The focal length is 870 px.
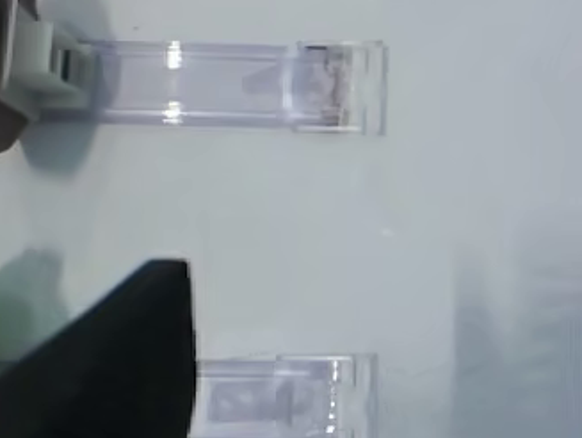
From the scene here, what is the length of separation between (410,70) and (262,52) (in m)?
0.062

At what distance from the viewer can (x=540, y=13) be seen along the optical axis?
0.349m

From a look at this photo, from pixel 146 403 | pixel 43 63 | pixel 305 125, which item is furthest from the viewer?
pixel 305 125

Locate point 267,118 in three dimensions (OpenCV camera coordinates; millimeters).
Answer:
(-10, -41, 356)

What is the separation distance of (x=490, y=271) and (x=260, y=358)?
0.095 m

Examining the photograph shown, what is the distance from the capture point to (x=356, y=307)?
341 millimetres

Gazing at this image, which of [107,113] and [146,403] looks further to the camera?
[107,113]

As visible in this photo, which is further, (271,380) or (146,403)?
(271,380)

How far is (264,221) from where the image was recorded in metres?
0.350

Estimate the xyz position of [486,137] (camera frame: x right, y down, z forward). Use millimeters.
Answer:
(79, -32, 344)

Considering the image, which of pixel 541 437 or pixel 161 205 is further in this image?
pixel 161 205

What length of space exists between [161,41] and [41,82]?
0.178 feet

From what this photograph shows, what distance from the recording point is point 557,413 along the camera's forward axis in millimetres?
327

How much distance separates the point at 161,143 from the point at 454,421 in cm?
15.9

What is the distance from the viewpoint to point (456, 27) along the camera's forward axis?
0.352m

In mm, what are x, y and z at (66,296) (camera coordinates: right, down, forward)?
(-85, 29, 354)

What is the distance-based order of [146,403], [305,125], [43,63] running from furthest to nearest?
[305,125], [43,63], [146,403]

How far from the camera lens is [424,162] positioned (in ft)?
1.135

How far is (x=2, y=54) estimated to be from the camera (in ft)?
1.051

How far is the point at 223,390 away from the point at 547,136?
16.1 centimetres

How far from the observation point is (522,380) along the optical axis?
33.0cm

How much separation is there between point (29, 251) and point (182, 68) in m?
0.093

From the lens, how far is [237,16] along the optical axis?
36.3 cm
